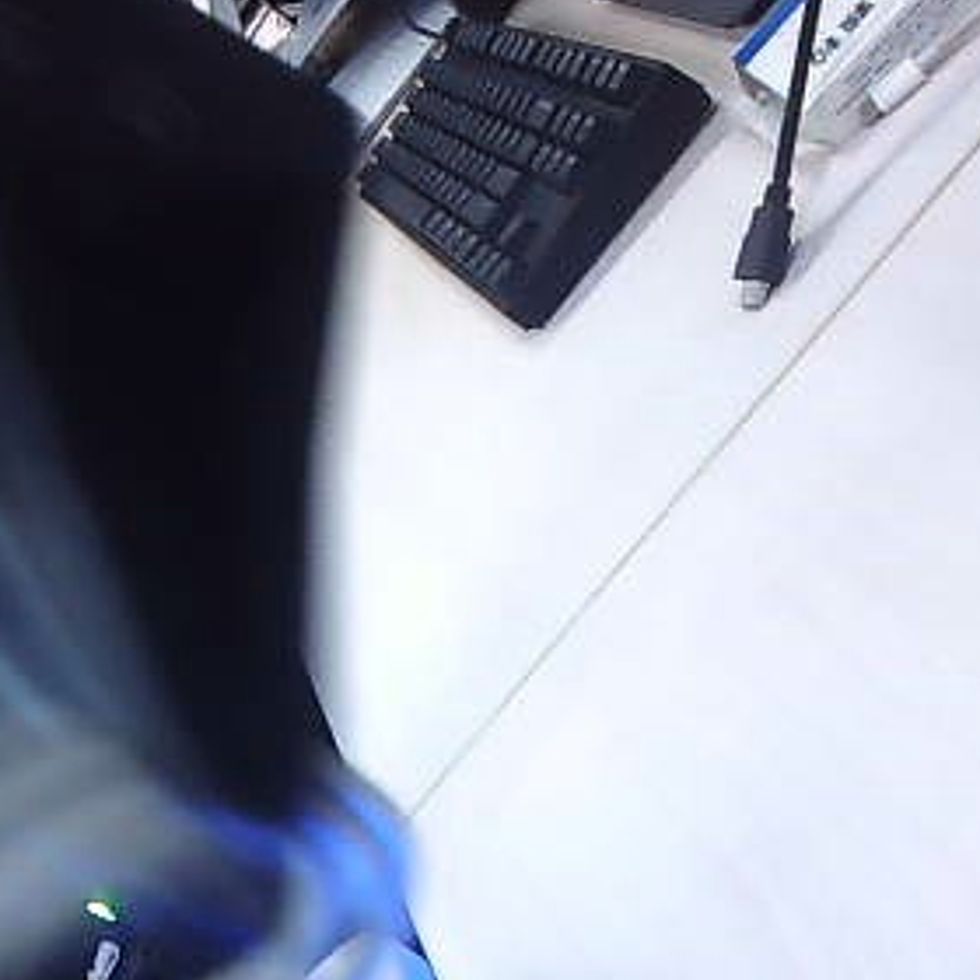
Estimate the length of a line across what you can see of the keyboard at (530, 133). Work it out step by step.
Actual size ≈ 13.8 cm
Edges: (433, 257), (596, 51)
Apparent size = √((596 - 433)² + (257 - 51)²) = 263 px
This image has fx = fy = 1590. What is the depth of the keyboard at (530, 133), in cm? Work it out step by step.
Distance = focal length · actual size / apparent size = 1590 · 13.8 / 263 = 83.4 cm
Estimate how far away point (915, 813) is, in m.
0.418
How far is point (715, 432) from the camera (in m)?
0.601
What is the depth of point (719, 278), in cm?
66.3
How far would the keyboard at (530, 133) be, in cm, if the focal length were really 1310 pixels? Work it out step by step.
Distance = focal length · actual size / apparent size = 1310 · 13.8 / 263 = 68.7 cm
